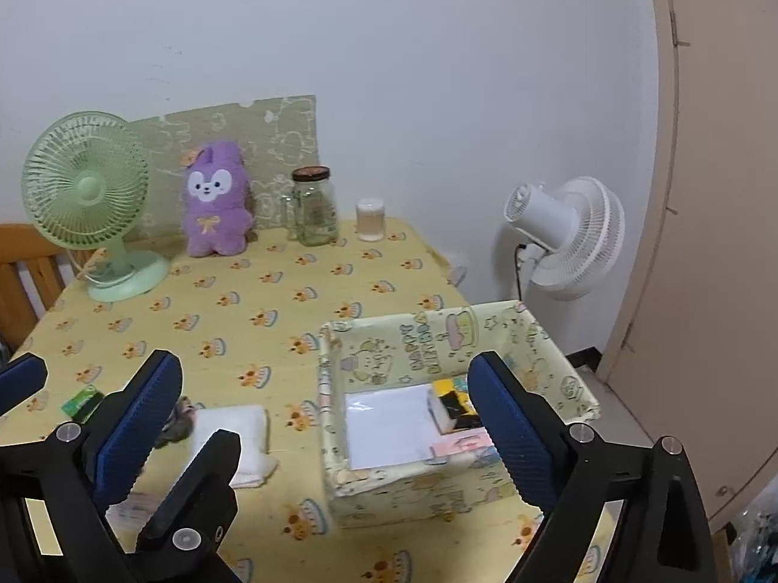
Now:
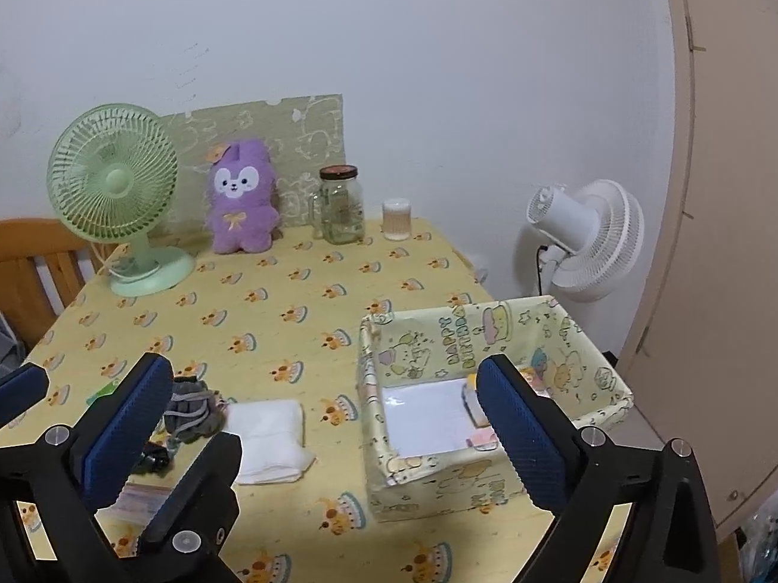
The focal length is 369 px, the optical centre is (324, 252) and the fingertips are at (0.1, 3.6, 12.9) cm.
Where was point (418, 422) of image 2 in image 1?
[383, 428]
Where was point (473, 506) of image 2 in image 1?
[434, 514]
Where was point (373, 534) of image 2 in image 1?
[334, 540]
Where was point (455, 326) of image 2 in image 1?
[417, 332]
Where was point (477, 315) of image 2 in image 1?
[440, 321]
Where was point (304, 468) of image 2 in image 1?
[266, 474]
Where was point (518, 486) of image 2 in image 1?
[479, 496]
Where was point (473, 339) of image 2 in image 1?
[437, 345]
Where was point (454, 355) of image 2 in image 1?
[418, 361]
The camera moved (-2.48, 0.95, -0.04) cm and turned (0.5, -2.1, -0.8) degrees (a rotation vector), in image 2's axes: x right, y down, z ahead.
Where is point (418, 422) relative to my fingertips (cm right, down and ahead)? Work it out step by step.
Same point in image 1: (383, 428)
Lens distortion: too large to triangulate
Depth ≈ 31.0 cm
Right of the camera ≈ 8.8 cm
Down from the camera ≈ 15.9 cm
From the fingertips = (right, down, depth) − fingertips = (8.8, 15.9, 31.0) − (0.1, 3.6, 12.9) = (8.7, 12.3, 18.1) cm
Between the fingers? no
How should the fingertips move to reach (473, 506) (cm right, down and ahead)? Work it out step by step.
Same point in image 1: (434, 514)
Lens distortion: too large to triangulate
Depth ≈ 21.7 cm
Right of the camera ≈ 11.5 cm
Down from the camera ≈ 19.6 cm
From the fingertips = (right, down, depth) − fingertips = (11.5, 19.6, 21.7) − (0.1, 3.6, 12.9) = (11.4, 16.0, 8.8) cm
Between the fingers? no
